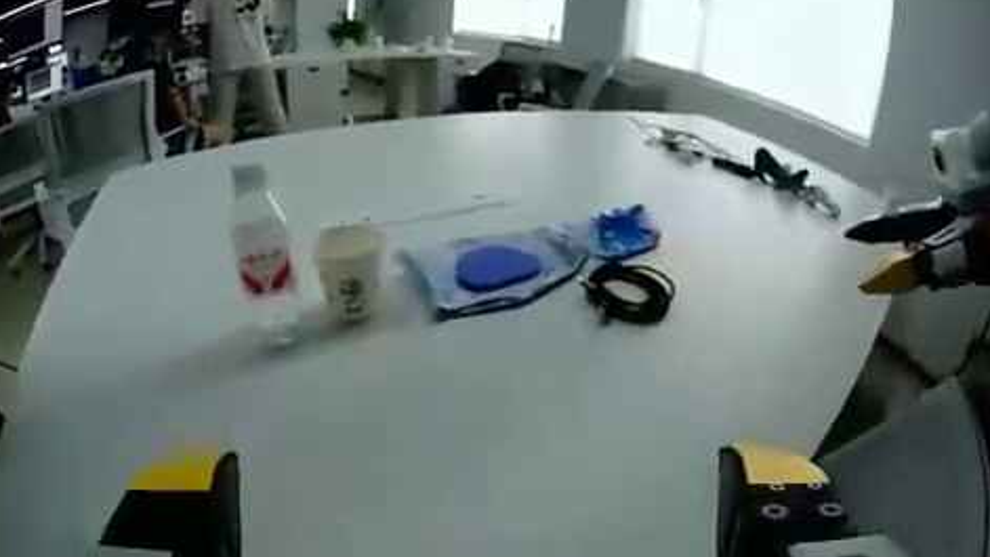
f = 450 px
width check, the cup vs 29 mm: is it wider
Yes.
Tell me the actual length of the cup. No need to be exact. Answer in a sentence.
The object referred to as the cup is roughly 97 mm long.
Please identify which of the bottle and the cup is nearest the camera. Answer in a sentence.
From the camera's viewpoint, the closer of the bottle and the cup is the bottle.
